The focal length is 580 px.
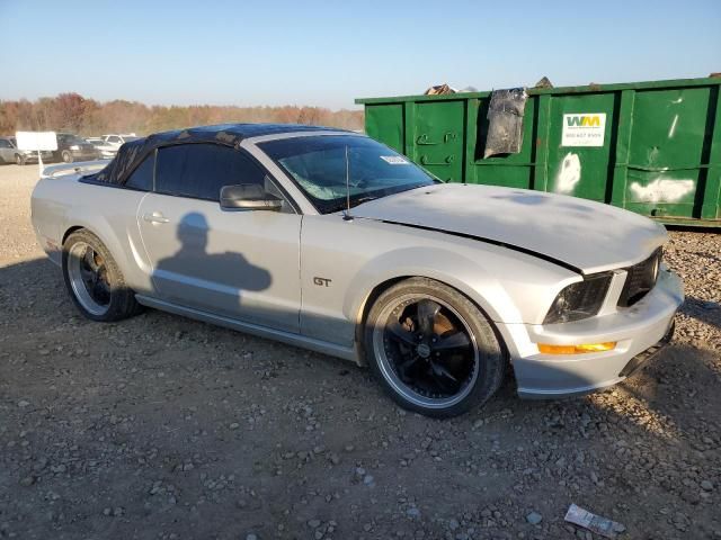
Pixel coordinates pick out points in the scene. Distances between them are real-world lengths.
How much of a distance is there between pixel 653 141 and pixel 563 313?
5.35 metres

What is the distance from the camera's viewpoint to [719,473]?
2.69 m

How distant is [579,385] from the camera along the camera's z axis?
2.89 m

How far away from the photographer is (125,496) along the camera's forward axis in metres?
2.71

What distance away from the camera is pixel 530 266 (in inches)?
111

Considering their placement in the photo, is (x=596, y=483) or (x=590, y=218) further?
(x=590, y=218)

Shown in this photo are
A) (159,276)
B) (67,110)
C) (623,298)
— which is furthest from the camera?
(67,110)

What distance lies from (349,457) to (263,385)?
1.01 m

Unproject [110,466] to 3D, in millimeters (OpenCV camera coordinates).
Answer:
(-1261, 993, 2951)

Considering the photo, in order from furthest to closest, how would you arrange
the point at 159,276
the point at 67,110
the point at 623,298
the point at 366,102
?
the point at 67,110
the point at 366,102
the point at 159,276
the point at 623,298

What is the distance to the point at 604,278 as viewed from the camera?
287 centimetres

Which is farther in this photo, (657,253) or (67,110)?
(67,110)

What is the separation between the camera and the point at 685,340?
161 inches

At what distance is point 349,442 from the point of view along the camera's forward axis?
309 cm

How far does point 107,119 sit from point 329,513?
64.7 m

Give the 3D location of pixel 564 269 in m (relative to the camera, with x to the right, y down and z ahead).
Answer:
(0.98, 0.00, 2.80)

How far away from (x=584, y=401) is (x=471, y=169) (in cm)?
529

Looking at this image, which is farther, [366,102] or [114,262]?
[366,102]

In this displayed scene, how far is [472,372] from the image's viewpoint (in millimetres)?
3088

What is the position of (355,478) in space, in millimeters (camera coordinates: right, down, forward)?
(-24, 998, 2791)

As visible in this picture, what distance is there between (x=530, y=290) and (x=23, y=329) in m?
4.20

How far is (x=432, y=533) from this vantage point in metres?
2.40

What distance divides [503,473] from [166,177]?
3.12 meters
